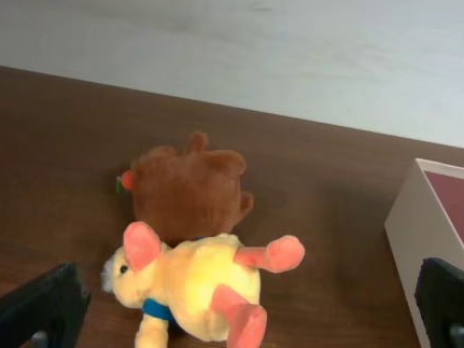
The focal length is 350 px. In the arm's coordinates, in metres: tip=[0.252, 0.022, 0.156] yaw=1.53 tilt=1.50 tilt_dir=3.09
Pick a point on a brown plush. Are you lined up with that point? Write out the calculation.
Brown plush: pixel (191, 200)
Where the gripper would land if it went straight down: below the image
Offset right in the image ~ -0.034 m
Offset up in the image ~ 0.165 m
Image right, in the arm's axes = (cos(yaw), sin(yaw)) = (cos(1.53), sin(1.53)) = (0.041, 0.999)
Image up, in the arm's axes = (-sin(yaw), cos(yaw)) = (-0.999, 0.041)
Move = offset right * image right + offset up * image up = -0.034 * (0.041, 0.999) + 0.165 * (-0.999, 0.041) = (-0.166, -0.027) m
New position = tip + move = (0.252, 0.022) + (-0.166, -0.027) = (0.086, -0.005) m
Distance to move = sqrt((-0.166)**2 + (-0.027)**2) = 0.168 m
Lined up (within 0.02 m)? 0.168 >= 0.02, so no
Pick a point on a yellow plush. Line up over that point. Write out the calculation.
Yellow plush: pixel (193, 282)
Where the gripper would land if it went straight down: below the image
Offset right in the image ~ -0.020 m
Offset up in the image ~ 0.083 m
Image right, in the arm's axes = (cos(yaw), sin(yaw)) = (cos(1.53), sin(1.53)) = (0.041, 0.999)
Image up, in the arm's axes = (-sin(yaw), cos(yaw)) = (-0.999, 0.041)
Move = offset right * image right + offset up * image up = -0.020 * (0.041, 0.999) + 0.083 * (-0.999, 0.041) = (-0.084, -0.017) m
New position = tip + move = (0.252, 0.022) + (-0.084, -0.017) = (0.168, 0.005) m
Distance to move = sqrt((-0.084)**2 + (-0.017)**2) = 0.086 m
Lined up to begin with (within 0.02 m)? 0.086 >= 0.02, so no
